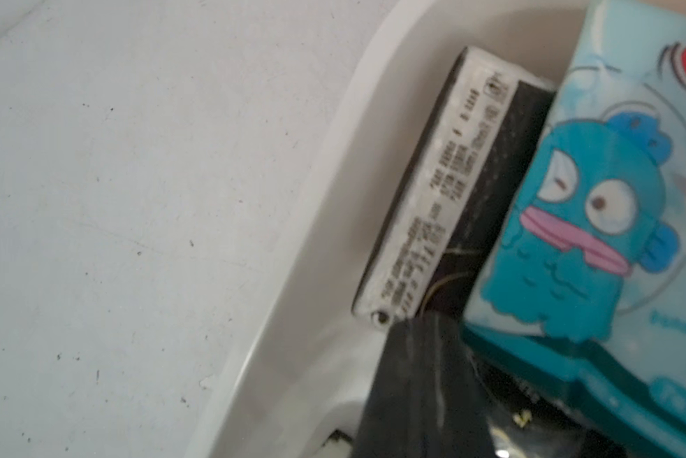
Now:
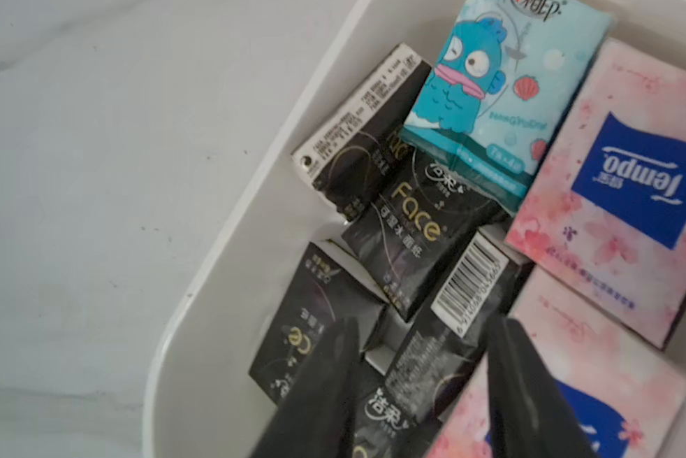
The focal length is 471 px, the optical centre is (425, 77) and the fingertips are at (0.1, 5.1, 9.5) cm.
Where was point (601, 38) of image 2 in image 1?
out of view
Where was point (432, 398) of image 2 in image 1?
out of view
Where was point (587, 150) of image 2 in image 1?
out of view
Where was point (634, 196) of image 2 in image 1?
out of view
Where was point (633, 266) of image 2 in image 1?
out of view
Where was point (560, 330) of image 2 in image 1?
out of view
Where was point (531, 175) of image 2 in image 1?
out of view
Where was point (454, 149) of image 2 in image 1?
[575, 373]
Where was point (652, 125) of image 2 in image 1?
out of view
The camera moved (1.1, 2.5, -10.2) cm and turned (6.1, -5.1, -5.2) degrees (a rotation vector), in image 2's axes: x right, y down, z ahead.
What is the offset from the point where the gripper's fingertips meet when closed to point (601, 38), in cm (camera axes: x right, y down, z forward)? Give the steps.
Same point in image 1: out of view, so can't triangulate
Depth by eye: about 16.2 cm
Right of the camera: about 6.0 cm
Down from the camera: about -1.2 cm
From the fingertips = (right, down, depth) - fingertips = (6.0, -1.2, 16.2) - (0.1, 5.1, 9.5) = (5.9, -6.3, 6.7) cm
If I closed now, would that point be between the fingertips? no
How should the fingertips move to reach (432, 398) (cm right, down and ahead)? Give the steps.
Same point in image 1: out of view, so can't triangulate
Depth by eye: about 16.6 cm
Right of the camera: about 0.2 cm
Down from the camera: about 10.6 cm
From the fingertips = (right, down, depth) - fingertips = (0.2, 10.6, 16.6) - (0.1, 5.1, 9.5) = (0.1, 5.5, 7.1) cm
If I closed now, would that point be between the fingertips? no
